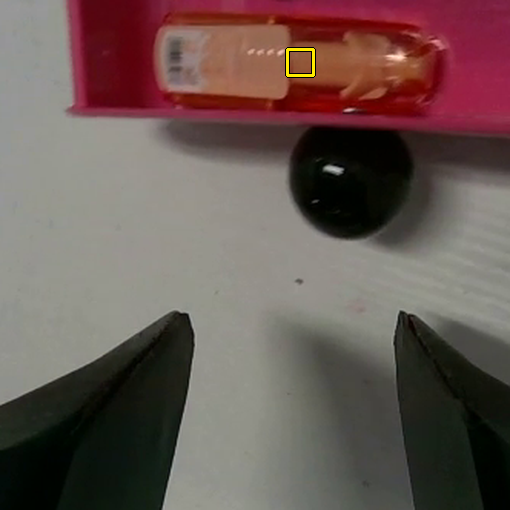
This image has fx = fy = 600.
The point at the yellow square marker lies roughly 7 centimeters from the fingertips.
